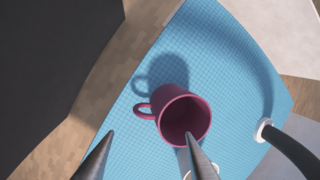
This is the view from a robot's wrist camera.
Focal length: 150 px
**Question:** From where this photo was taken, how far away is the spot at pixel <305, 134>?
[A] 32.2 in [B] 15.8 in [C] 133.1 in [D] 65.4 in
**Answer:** B

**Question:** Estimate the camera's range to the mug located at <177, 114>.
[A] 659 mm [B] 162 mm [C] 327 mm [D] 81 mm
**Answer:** C

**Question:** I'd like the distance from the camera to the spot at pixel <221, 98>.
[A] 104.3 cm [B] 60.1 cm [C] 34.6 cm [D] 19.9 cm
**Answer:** C

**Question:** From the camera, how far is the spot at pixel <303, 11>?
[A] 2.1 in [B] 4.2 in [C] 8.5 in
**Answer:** C

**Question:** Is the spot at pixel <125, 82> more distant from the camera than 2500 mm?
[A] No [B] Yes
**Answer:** A

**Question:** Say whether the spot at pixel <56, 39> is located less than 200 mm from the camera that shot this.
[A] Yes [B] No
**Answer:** B

